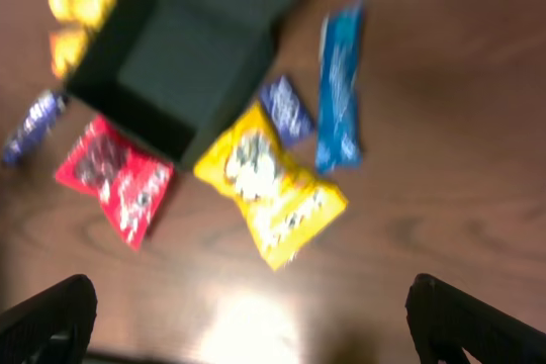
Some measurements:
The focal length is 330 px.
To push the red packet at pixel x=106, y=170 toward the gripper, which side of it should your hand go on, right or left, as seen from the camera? left
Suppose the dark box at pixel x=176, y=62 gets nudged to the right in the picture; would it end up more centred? yes
